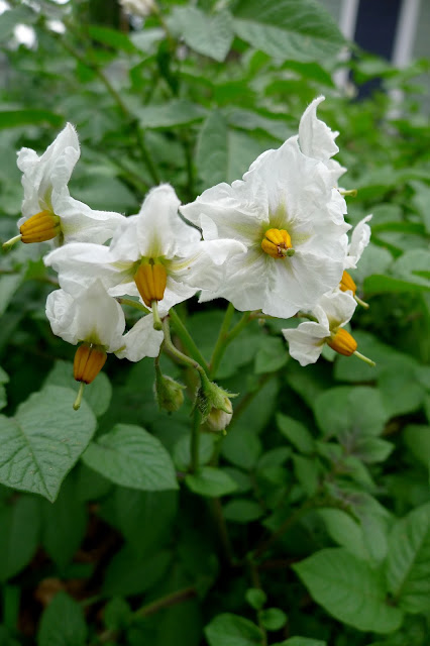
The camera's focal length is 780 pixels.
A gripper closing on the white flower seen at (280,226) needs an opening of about 30mm.
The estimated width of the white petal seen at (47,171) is 10mm.
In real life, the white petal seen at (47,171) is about 18mm long.
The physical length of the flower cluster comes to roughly 63mm.
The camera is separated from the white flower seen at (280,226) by 140mm.
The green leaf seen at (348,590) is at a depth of 181mm.
